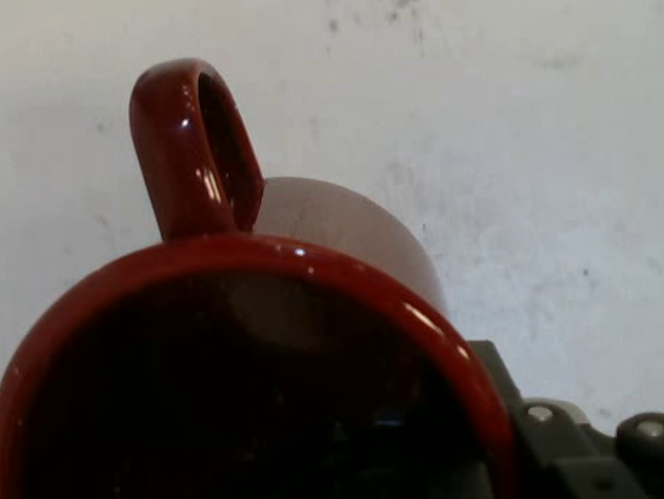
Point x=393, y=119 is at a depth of 30.2cm.
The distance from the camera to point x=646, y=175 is 29.2cm.
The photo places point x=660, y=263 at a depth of 28.4cm.
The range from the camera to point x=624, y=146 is 29.5cm.
